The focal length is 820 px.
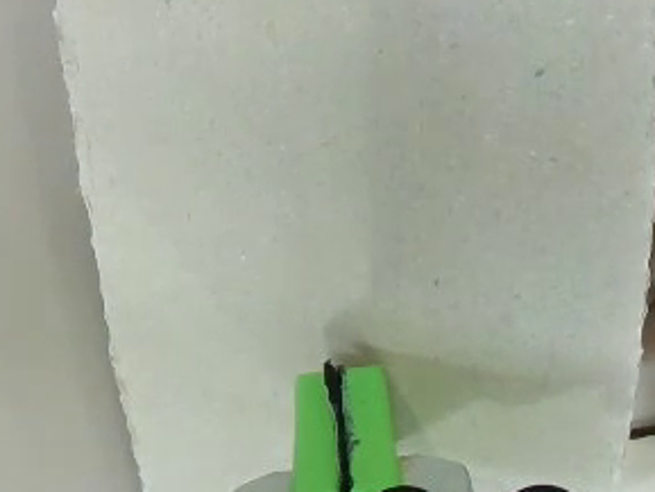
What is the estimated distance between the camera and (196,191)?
0.15 meters

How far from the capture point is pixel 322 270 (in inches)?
5.93

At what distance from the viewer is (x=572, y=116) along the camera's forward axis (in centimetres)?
12.7

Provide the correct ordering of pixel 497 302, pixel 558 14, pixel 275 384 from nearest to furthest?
pixel 558 14, pixel 497 302, pixel 275 384

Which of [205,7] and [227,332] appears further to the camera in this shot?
[227,332]

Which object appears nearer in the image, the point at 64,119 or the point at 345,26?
the point at 345,26

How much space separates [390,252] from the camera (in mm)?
145

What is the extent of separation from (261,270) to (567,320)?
0.06 metres

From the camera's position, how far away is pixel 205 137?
14.6 cm

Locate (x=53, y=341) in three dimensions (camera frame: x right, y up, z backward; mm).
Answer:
(-90, -33, -260)

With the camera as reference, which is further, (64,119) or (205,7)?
(64,119)

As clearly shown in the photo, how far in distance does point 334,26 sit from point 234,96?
23 millimetres

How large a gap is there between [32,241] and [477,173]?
0.16 m

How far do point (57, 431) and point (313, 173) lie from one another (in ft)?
0.59

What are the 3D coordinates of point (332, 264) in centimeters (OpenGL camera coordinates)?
(0.1, -0.3, -15.0)

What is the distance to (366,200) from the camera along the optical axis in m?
0.14

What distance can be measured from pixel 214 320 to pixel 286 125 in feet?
0.14

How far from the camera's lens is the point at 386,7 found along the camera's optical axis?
0.13 metres

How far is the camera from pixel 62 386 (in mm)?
267

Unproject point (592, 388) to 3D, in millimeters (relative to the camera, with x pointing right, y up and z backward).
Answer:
(49, -27, -145)

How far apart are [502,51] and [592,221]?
3.3cm

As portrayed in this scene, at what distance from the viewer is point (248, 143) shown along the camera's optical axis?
5.69 inches

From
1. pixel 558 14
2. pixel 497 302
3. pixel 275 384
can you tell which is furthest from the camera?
pixel 275 384
